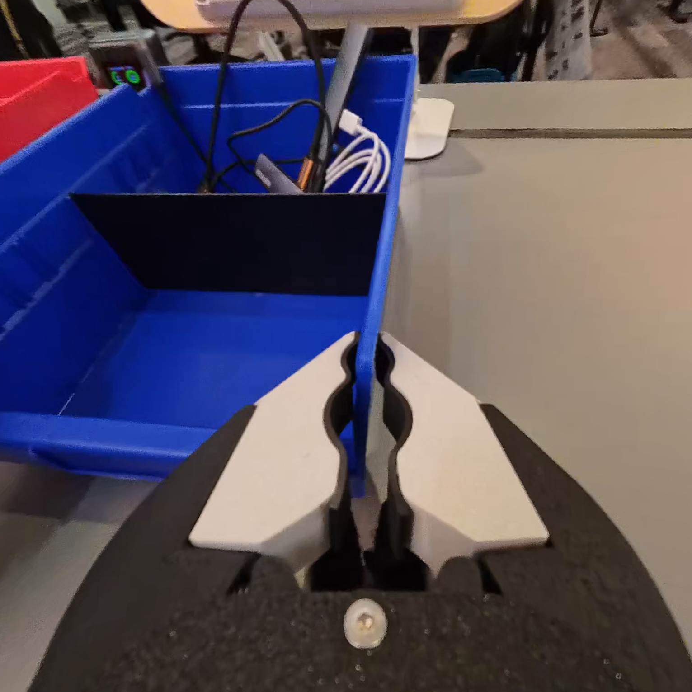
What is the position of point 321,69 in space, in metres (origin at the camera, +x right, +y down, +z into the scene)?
(-0.014, -0.185, 0.266)

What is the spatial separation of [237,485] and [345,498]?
0.87 inches

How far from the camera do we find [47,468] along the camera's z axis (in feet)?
0.680

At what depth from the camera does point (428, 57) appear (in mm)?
1721

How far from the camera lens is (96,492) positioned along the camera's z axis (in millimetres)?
194

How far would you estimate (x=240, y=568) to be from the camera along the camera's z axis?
59mm

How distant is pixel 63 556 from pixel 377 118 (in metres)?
0.341

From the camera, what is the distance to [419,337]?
9.28 inches

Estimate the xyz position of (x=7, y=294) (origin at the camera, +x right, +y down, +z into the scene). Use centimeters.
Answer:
(-17.6, -2.5, 20.9)

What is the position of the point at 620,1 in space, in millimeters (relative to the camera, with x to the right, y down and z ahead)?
(2539, -3120, 3401)

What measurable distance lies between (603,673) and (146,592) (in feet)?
0.212

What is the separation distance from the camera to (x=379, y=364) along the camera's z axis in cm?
12.4

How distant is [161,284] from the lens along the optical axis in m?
0.287

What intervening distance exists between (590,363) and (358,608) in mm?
214

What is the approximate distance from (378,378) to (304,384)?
0.035 meters

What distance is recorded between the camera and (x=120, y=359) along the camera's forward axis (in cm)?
25.2

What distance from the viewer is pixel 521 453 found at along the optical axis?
0.076m
